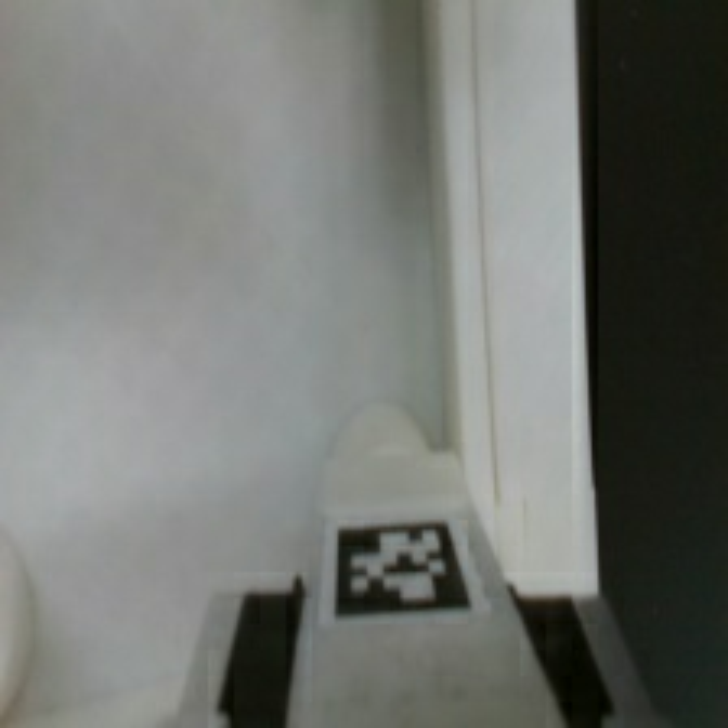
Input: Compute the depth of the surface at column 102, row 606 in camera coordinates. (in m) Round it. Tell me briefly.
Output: Approximately 0.15 m.
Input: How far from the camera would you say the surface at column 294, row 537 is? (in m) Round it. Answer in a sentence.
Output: I'd say 0.14 m.
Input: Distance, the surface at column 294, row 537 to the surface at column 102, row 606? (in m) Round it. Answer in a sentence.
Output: The distance is about 0.06 m.
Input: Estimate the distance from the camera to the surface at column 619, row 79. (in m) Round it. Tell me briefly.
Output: About 0.13 m from the camera.
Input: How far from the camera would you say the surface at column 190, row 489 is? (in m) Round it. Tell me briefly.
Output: About 0.15 m.
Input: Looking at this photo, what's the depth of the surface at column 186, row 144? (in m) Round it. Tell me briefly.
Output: About 0.14 m.
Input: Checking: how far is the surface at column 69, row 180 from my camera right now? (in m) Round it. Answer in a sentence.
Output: The depth is 0.14 m.
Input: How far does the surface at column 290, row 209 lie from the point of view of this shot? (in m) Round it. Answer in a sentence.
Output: I'd say 0.14 m.
